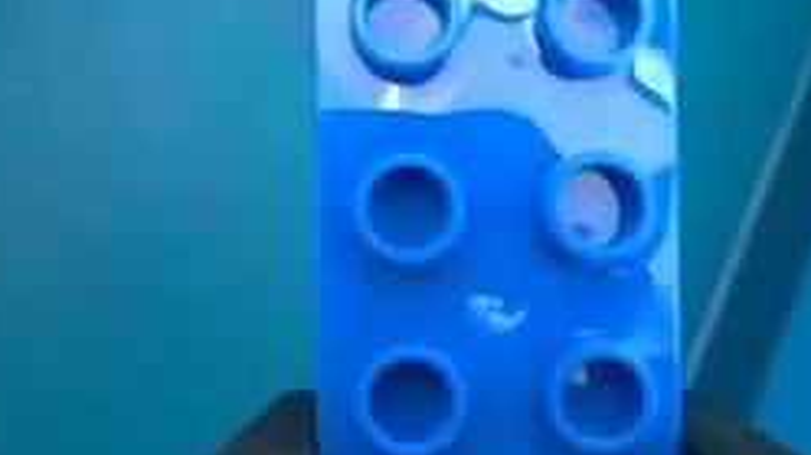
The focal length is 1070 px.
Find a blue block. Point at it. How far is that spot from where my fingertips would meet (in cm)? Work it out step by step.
Where the fingertips would meet: at (478, 434), depth ≈ 10.9 cm
Blue block: at (492, 37), depth ≈ 9.2 cm
Ahead = object depth - fingertip depth = 9.2 - 10.9 = -1.7 cm
Right of the fingertips ≈ 0.0 cm
Down from the fingertips ≈ -3.7 cm
Distance = √(ahead² + right² + down²) = √((-1.7)² + 0.0² + (-3.7)²) = 4.1 cm
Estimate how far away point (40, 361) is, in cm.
16.6
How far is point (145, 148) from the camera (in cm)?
17.2
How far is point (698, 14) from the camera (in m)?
0.20
